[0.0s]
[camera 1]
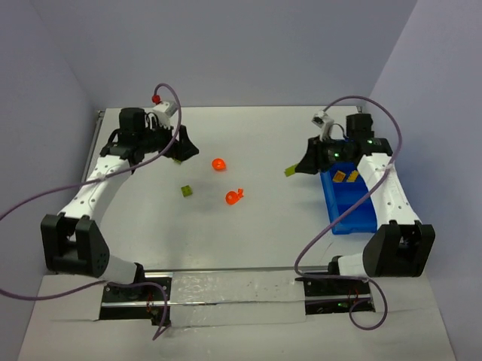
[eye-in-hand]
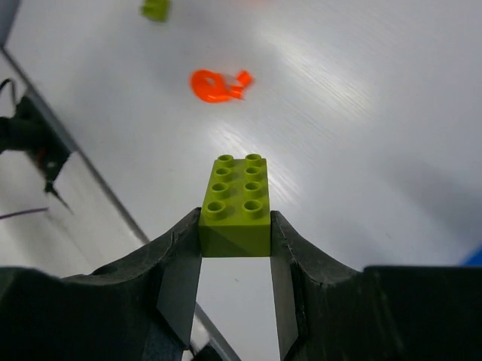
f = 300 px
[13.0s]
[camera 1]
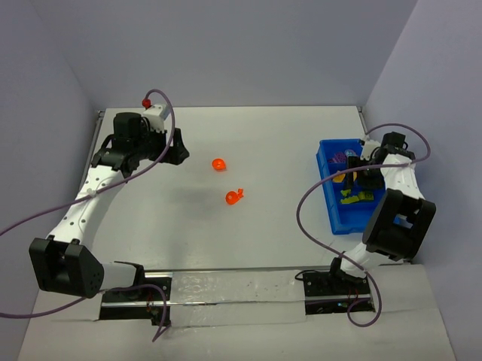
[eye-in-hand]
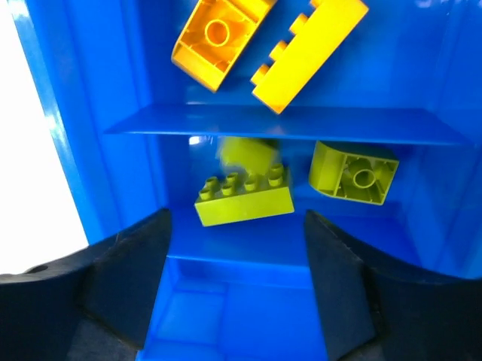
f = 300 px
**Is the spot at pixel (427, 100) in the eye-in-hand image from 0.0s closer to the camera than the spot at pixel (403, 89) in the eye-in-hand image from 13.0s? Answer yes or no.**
no

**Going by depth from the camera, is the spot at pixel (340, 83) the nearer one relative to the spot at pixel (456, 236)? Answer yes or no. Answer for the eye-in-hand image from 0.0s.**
no

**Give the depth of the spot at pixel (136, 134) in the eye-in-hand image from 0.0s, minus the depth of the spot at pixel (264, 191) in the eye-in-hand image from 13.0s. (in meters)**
0.277 meters

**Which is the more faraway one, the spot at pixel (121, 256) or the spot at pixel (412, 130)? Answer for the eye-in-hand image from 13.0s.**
the spot at pixel (412, 130)

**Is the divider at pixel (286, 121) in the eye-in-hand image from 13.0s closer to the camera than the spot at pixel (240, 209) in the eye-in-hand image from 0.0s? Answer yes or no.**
no

